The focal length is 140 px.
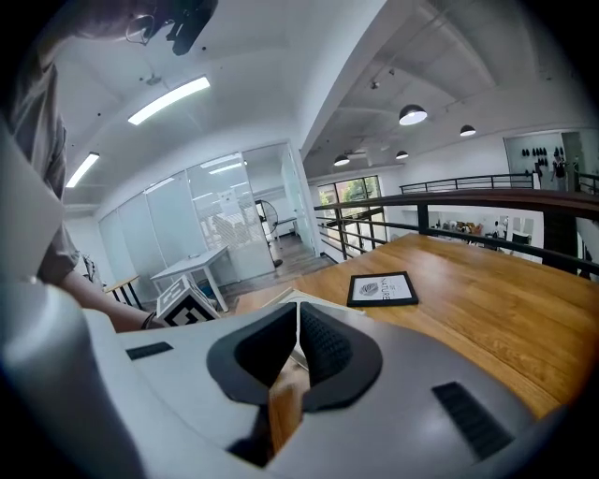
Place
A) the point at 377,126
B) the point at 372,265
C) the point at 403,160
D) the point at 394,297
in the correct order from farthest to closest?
the point at 403,160, the point at 377,126, the point at 372,265, the point at 394,297

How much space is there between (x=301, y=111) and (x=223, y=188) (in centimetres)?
178.3

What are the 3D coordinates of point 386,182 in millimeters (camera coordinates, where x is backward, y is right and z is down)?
(-5492, 3787, -2405)

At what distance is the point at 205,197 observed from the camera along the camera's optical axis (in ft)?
7.12

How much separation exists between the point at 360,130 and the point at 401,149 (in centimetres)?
185.0

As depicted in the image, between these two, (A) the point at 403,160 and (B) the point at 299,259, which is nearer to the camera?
(B) the point at 299,259

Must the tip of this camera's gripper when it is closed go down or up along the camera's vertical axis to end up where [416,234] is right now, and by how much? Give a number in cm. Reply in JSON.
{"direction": "up", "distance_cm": 6.9}

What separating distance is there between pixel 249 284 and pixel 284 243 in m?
2.09

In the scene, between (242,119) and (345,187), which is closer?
(242,119)

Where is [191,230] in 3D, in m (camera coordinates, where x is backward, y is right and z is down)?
(-2.204, -1.977, -0.120)

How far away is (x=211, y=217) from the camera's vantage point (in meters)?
2.24

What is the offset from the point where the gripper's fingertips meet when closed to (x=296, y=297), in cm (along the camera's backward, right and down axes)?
(-27.1, -0.5, 11.4)

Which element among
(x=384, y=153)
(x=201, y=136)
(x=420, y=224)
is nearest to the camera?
(x=420, y=224)

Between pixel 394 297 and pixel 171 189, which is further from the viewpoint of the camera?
pixel 171 189

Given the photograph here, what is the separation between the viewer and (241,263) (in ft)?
8.06

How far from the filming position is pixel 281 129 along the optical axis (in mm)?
2178

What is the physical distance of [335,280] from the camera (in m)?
0.53

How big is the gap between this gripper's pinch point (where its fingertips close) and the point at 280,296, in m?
0.30

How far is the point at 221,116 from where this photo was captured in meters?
1.91

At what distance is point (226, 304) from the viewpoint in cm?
163.1

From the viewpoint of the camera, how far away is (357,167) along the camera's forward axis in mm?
4660

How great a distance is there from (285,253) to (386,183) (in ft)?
17.71

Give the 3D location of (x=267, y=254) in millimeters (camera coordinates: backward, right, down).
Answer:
(-2535, -605, 324)

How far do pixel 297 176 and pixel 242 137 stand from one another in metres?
1.21

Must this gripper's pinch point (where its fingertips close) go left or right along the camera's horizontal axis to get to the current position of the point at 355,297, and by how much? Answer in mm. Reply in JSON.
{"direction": "right", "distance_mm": 173}

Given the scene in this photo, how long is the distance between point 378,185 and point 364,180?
0.75 meters

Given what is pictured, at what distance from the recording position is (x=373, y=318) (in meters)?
0.31
